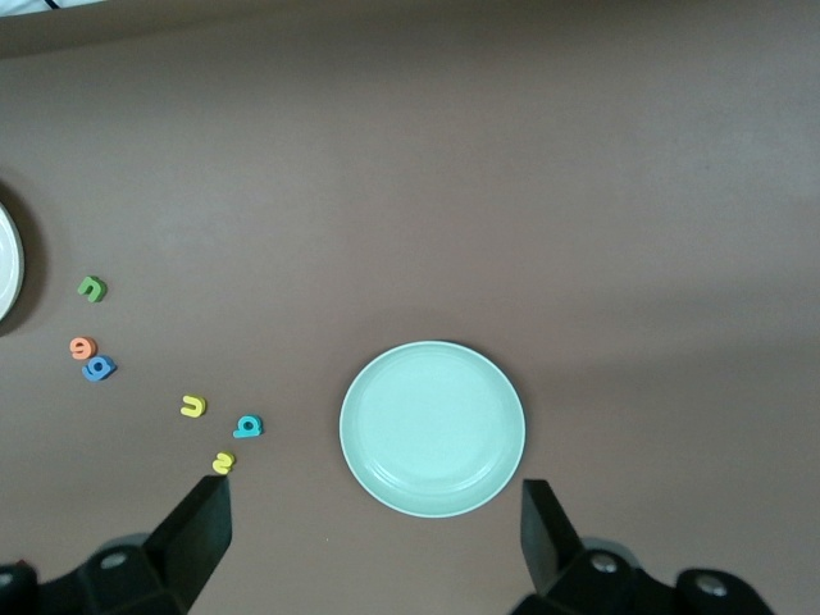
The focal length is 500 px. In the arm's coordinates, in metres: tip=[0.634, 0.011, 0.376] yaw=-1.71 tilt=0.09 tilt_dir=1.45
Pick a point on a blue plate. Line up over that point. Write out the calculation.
Blue plate: pixel (431, 423)
Spot straight below the gripper: (429, 324)
Gap right in the picture ≈ 0.000 m
Gap up in the picture ≈ -0.111 m
Picture right, in the arm's axes = (cos(yaw), sin(yaw)) = (cos(-1.71), sin(-1.71)) = (-0.139, -0.990)
Picture up, in the arm's axes = (-sin(yaw), cos(yaw)) = (0.990, -0.139)
Move = gap right * picture right + gap up * picture up = 0.000 * (-0.139, -0.990) + (-0.111) * (0.990, -0.139) = (-0.110, 0.015) m
New position = tip + move = (0.634, 0.011) + (-0.110, 0.015) = (0.524, 0.026) m
Distance to move = sqrt((-0.110)^2 + 0.015^2) = 0.111 m
Lined up before the move (within 0.02 m)? 0.111 >= 0.02, so no
